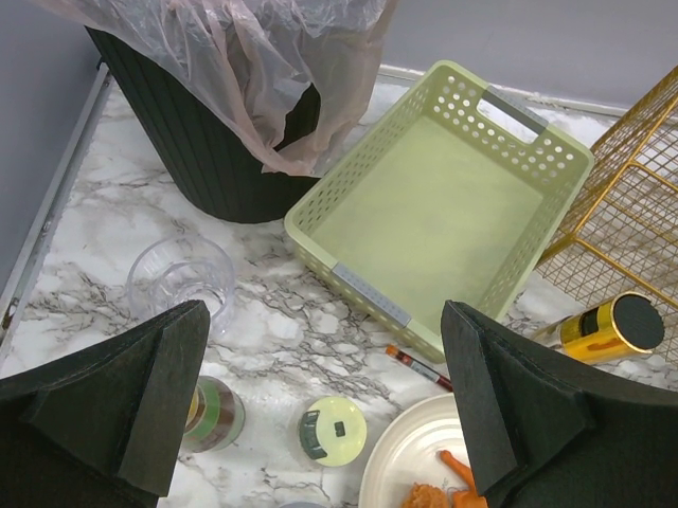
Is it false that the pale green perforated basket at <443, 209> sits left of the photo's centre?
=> yes
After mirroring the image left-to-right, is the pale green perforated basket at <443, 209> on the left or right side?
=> left
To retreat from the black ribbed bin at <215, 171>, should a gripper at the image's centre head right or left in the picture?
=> right
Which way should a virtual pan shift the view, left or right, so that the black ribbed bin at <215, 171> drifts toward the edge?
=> right
